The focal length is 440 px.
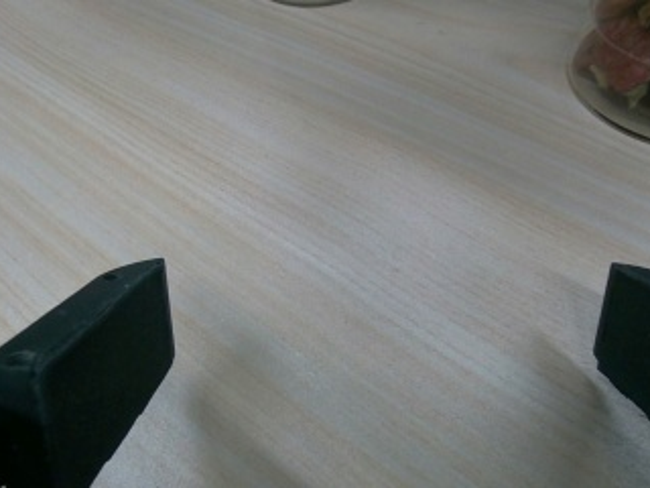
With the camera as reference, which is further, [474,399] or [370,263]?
[370,263]

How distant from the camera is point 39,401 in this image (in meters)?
0.054

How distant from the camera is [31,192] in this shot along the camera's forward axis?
0.466 ft

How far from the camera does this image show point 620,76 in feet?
0.412

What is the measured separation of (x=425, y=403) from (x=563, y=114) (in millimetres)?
104

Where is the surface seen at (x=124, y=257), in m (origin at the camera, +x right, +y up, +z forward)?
(-0.056, -0.004, 0.126)

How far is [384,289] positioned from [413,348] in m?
0.017

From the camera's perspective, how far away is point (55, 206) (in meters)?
0.138

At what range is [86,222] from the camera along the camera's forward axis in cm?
13.4

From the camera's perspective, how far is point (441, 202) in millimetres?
127

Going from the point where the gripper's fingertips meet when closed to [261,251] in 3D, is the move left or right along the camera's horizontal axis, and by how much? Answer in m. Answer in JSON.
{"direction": "left", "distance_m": 0.031}

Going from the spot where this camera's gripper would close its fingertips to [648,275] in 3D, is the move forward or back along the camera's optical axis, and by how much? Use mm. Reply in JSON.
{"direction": "back", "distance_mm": 42}

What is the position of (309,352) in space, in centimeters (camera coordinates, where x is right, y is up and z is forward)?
(-0.4, -2.6, 10.7)

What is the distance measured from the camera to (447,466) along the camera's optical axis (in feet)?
0.301

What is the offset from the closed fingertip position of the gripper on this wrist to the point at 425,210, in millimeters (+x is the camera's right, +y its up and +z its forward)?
(16, 16, 14)

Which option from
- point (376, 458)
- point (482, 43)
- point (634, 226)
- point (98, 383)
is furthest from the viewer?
point (482, 43)

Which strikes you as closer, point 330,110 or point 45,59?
point 330,110

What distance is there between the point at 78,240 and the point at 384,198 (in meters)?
0.090

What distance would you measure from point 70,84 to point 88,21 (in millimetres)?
40

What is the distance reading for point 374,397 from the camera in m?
0.100

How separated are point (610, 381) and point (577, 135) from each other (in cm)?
7.8

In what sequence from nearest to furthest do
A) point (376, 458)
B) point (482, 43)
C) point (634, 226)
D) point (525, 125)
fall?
point (376, 458)
point (634, 226)
point (525, 125)
point (482, 43)

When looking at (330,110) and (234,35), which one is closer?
(330,110)

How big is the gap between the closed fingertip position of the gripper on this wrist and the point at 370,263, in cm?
0.7

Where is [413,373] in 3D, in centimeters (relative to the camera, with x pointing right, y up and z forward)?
(2.1, -3.0, 10.3)

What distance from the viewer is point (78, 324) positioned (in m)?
0.063

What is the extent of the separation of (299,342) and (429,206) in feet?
0.175
